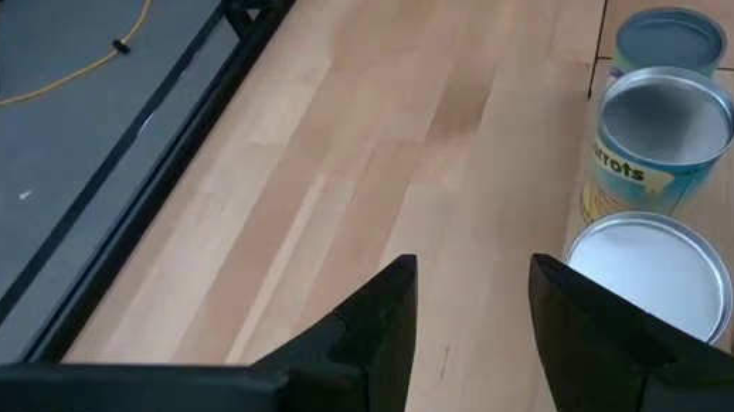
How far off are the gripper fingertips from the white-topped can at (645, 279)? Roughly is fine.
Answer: Roughly 13 cm.
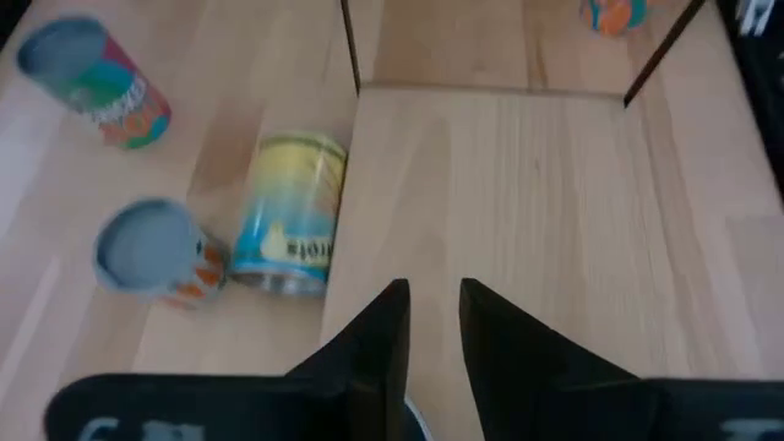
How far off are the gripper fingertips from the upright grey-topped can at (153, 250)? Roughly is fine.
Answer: Roughly 22 cm.
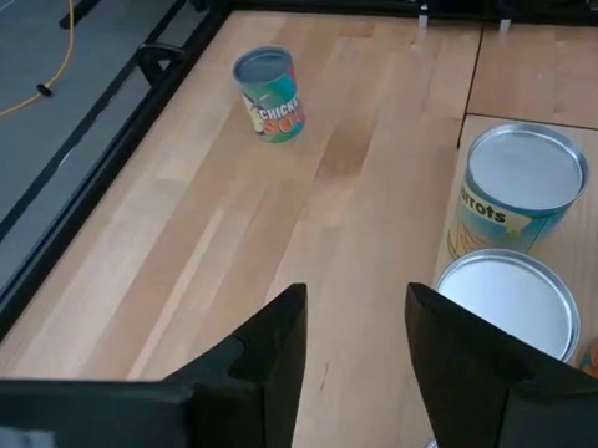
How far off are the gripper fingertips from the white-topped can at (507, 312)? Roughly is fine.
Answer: Roughly 13 cm.
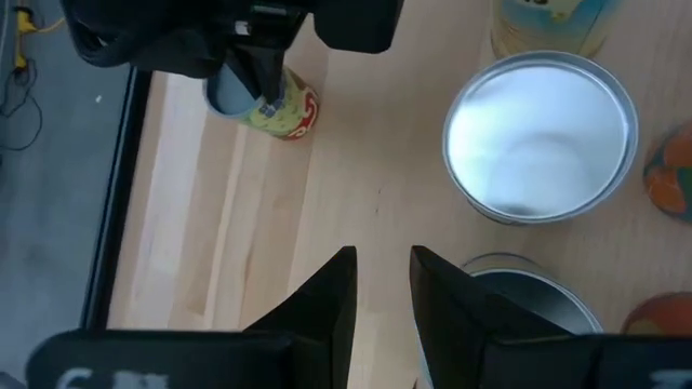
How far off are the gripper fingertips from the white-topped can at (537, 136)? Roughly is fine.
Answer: Roughly 8 cm.
